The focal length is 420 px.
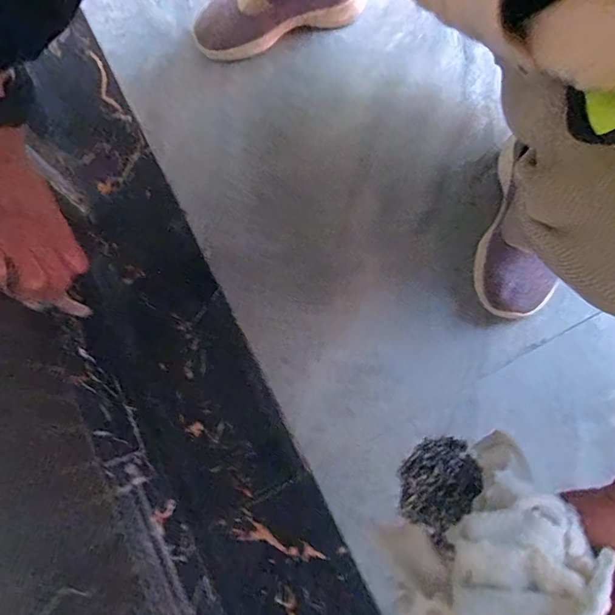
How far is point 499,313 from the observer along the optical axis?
484 millimetres

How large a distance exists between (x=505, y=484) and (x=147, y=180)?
532 millimetres

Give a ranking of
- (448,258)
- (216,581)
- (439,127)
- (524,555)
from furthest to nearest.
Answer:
(439,127)
(448,258)
(216,581)
(524,555)

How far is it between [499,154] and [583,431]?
0.354 meters

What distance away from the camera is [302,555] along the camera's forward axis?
45.3cm

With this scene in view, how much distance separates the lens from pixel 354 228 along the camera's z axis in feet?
1.773

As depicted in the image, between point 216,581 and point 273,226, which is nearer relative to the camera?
point 216,581

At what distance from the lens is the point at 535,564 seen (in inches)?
7.13

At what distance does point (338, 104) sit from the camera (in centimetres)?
58.5

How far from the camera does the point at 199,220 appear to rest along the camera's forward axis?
1.779ft

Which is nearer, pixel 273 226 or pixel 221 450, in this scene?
pixel 221 450

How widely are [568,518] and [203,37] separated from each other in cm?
64.5

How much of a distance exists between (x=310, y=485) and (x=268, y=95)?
513 mm

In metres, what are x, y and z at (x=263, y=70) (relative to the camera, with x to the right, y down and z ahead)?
(-0.062, -0.335, 0.594)

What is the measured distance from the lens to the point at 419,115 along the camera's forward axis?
0.579 metres

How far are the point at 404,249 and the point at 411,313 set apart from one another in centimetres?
8.3

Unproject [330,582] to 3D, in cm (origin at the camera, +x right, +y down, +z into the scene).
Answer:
(2.5, 29.2, 44.6)

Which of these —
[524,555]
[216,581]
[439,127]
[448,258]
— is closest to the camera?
[524,555]

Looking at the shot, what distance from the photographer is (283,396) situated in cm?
49.1

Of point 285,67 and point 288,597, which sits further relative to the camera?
point 285,67

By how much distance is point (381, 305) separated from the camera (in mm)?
514

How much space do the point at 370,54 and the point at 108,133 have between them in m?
0.382

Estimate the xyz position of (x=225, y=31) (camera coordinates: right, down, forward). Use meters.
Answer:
(-0.109, -0.369, 0.562)
